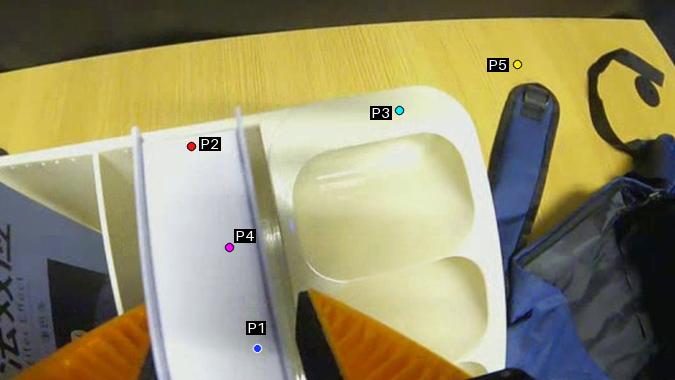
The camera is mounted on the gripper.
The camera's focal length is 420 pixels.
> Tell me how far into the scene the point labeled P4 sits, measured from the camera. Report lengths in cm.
10.9 cm.
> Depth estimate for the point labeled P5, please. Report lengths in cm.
45.3 cm.
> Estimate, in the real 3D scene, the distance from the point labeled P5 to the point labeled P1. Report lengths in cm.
48.1 cm.
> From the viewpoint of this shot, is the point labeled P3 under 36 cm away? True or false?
True.
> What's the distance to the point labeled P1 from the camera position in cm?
10.0 cm.
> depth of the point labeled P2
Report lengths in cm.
11.9 cm.
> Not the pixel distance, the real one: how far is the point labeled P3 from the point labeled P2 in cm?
12.2 cm.
